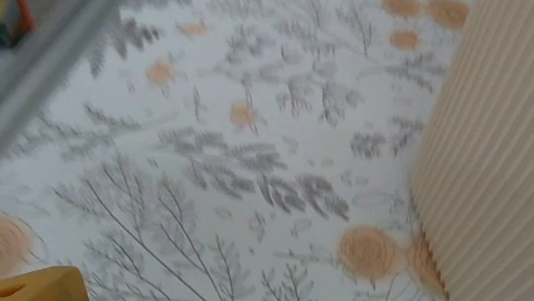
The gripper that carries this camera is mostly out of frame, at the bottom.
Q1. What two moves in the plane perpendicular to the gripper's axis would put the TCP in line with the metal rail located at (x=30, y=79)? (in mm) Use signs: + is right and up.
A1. -177, -43

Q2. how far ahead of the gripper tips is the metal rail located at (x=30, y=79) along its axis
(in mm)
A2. 206

